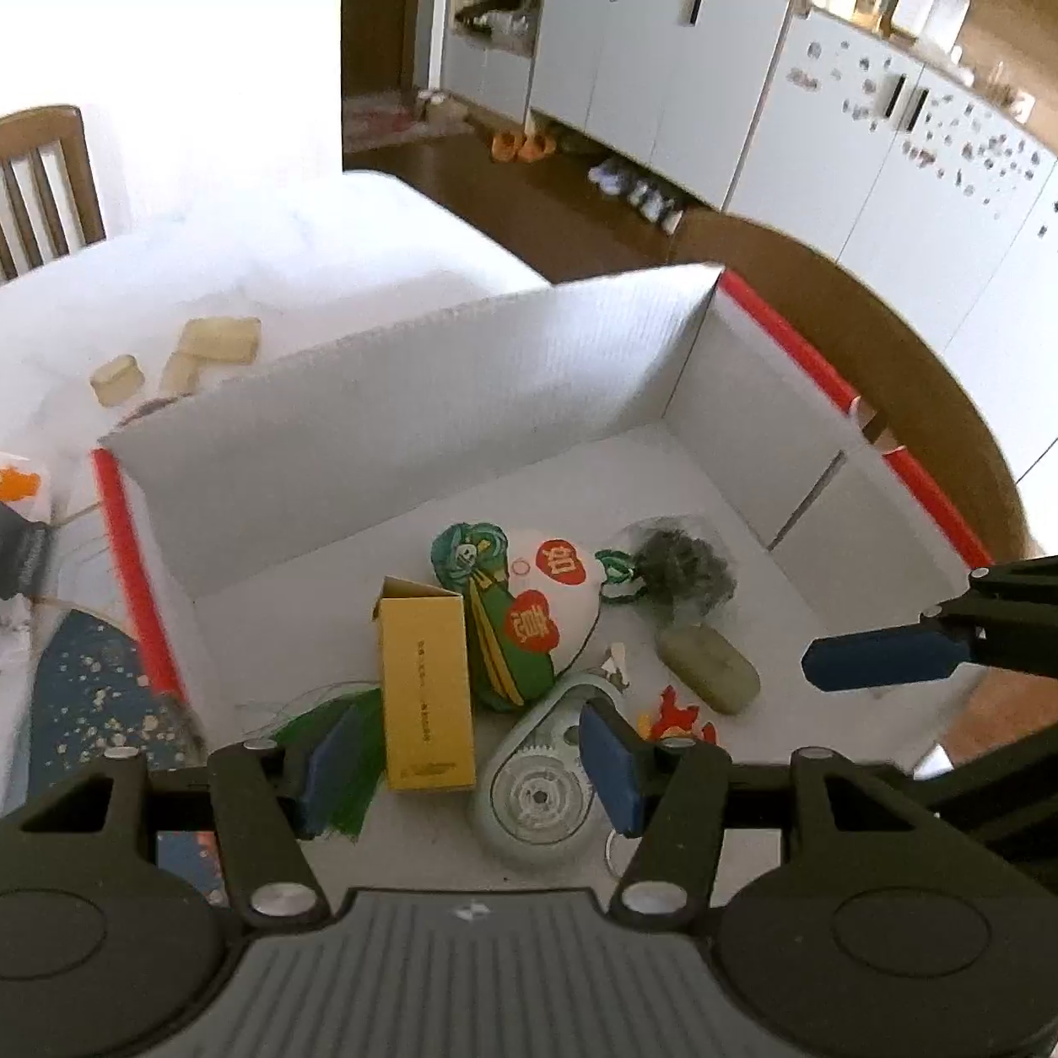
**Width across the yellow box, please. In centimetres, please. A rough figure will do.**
3

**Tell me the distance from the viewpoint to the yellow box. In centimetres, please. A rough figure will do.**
22

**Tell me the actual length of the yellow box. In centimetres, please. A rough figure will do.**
7

